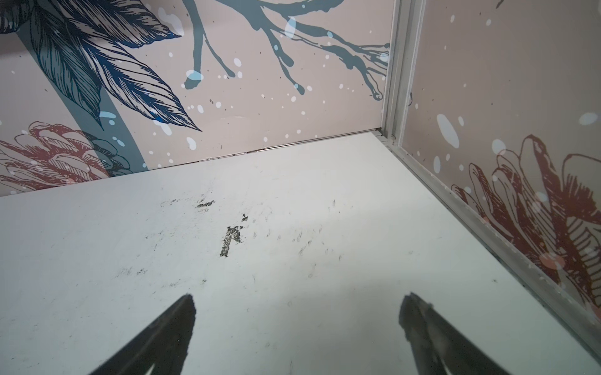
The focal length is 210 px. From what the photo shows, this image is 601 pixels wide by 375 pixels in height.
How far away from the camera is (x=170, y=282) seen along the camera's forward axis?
0.235 meters

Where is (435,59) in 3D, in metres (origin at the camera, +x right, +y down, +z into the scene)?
(0.224, -0.193, 0.346)

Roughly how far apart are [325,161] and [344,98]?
162 millimetres

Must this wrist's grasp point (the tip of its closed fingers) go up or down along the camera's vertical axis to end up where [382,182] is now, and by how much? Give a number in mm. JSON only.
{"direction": "up", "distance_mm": 53}

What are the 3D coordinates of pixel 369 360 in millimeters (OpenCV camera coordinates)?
(54, 129, 163)

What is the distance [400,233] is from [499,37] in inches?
9.56

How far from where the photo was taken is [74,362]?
0.185 m

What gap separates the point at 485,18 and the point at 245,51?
0.360 meters

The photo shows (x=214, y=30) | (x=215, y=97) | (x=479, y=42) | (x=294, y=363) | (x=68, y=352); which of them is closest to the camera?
(x=294, y=363)

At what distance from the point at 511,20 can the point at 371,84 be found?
0.240m

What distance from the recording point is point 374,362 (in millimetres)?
162

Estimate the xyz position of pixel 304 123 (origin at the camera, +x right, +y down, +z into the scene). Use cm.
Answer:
(1.1, -12.9, 48.0)

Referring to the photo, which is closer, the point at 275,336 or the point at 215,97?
the point at 275,336

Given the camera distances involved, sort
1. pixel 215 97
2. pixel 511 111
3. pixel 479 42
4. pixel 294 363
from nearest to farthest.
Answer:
pixel 294 363 → pixel 511 111 → pixel 479 42 → pixel 215 97

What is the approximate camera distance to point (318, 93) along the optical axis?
45.0 cm

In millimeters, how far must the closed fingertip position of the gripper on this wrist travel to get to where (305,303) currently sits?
122

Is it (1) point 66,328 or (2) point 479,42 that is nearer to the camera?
(1) point 66,328

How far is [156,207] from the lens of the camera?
0.342 metres

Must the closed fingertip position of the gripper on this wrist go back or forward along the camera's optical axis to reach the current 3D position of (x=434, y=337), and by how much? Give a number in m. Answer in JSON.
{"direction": "back", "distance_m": 0.023}

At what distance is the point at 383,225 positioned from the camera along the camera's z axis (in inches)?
10.39

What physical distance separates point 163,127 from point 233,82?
0.584 feet

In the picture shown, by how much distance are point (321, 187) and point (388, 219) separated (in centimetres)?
11.1

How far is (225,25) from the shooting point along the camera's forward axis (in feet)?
1.223

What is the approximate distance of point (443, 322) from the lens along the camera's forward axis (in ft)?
0.238

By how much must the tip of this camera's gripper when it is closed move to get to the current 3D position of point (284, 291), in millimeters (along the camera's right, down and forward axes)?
(-14, 51, 119)

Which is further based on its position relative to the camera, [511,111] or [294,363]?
[511,111]

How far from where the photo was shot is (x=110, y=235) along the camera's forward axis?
302 millimetres
